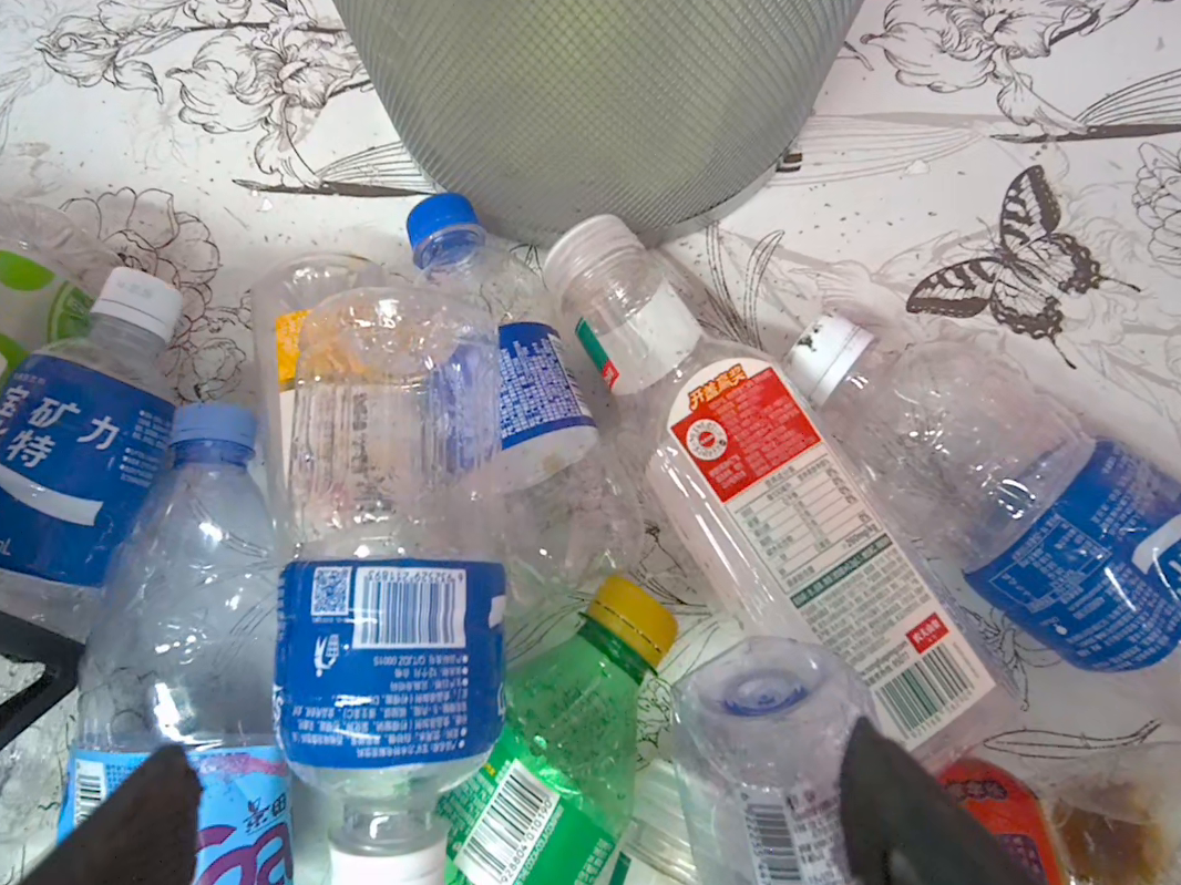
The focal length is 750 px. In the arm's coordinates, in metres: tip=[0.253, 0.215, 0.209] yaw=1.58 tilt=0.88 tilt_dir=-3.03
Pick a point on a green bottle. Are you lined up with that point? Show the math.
Green bottle: at (541, 813)
Going straight down, the gripper lands at: (580, 747)
Offset right in the picture: about -0.011 m
Offset up in the picture: about -0.016 m
Picture right, in the arm's axes = (cos(yaw), sin(yaw)) = (cos(1.58), sin(1.58)) = (-0.009, 1.000)
Picture up, in the arm's axes = (-sin(yaw), cos(yaw)) = (-1.000, -0.009)
Move = offset right * picture right + offset up * picture up = -0.011 * (-0.009, 1.000) + (-0.016) * (-1.000, -0.009) = (0.016, -0.011) m
Goal = tip + move = (0.253, 0.215) + (0.016, -0.011) = (0.269, 0.204) m
Length of the move = sqrt(0.016^2 + (-0.011)^2) = 0.019 m
Lined up (within 0.02 m)? 0.019 < 0.02, so yes
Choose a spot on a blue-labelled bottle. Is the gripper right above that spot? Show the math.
Blue-labelled bottle: at (393, 592)
Going straight down, the gripper lands at: (580, 747)
Offset right in the picture: about -0.045 m
Offset up in the picture: about 0.035 m
Picture right, in the arm's axes = (cos(yaw), sin(yaw)) = (cos(1.58), sin(1.58)) = (-0.009, 1.000)
Picture up, in the arm's axes = (-sin(yaw), cos(yaw)) = (-1.000, -0.009)
Move = offset right * picture right + offset up * picture up = -0.045 * (-0.009, 1.000) + 0.035 * (-1.000, -0.009) = (-0.035, -0.045) m
Goal = tip + move = (0.253, 0.215) + (-0.035, -0.045) = (0.218, 0.170) m
Length of the move = sqrt((-0.035)^2 + (-0.045)^2) = 0.057 m
Lined up (within 0.02 m)? 0.057 >= 0.02, so no
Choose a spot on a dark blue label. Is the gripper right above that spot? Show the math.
Dark blue label: at (1131, 555)
Going straight down, the gripper lands at: (580, 747)
Offset right in the picture: about 0.167 m
Offset up in the picture: about 0.052 m
Picture right, in the arm's axes = (cos(yaw), sin(yaw)) = (cos(1.58), sin(1.58)) = (-0.009, 1.000)
Picture up, in the arm's axes = (-sin(yaw), cos(yaw)) = (-1.000, -0.009)
Move = offset right * picture right + offset up * picture up = 0.167 * (-0.009, 1.000) + 0.052 * (-1.000, -0.009) = (-0.054, 0.167) m
Goal = tip + move = (0.253, 0.215) + (-0.054, 0.167) = (0.199, 0.382) m
Length of the move = sqrt((-0.054)^2 + 0.167^2) = 0.176 m
Lined up (within 0.02 m)? 0.176 >= 0.02, so no
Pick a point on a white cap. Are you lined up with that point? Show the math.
White cap: at (134, 297)
Going straight down, the gripper lands at: (580, 747)
Offset right in the picture: about -0.187 m
Offset up in the picture: about 0.159 m
Picture right, in the arm's axes = (cos(yaw), sin(yaw)) = (cos(1.58), sin(1.58)) = (-0.009, 1.000)
Picture up, in the arm's axes = (-sin(yaw), cos(yaw)) = (-1.000, -0.009)
Move = offset right * picture right + offset up * picture up = -0.187 * (-0.009, 1.000) + 0.159 * (-1.000, -0.009) = (-0.157, -0.188) m
Goal = tip + move = (0.253, 0.215) + (-0.157, -0.188) = (0.096, 0.027) m
Length of the move = sqrt((-0.157)^2 + (-0.188)^2) = 0.245 m
Lined up (within 0.02 m)? 0.245 >= 0.02, so no
